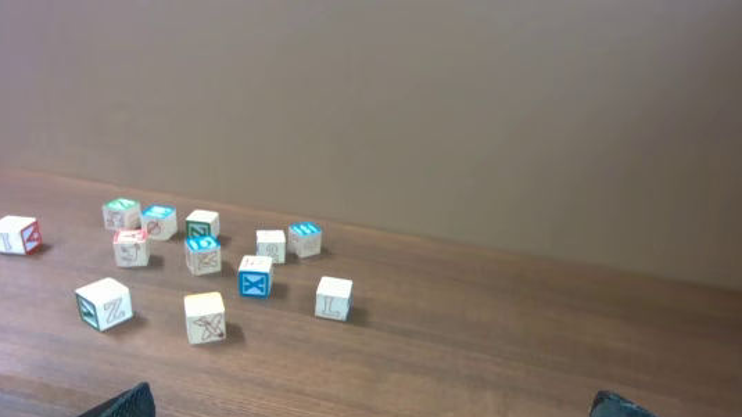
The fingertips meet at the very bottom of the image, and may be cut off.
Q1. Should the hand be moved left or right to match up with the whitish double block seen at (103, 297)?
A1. left

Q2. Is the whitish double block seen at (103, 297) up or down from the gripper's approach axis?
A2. down

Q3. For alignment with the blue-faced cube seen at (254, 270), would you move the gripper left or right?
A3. left

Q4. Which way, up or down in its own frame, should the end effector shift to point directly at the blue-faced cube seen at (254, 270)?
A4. down

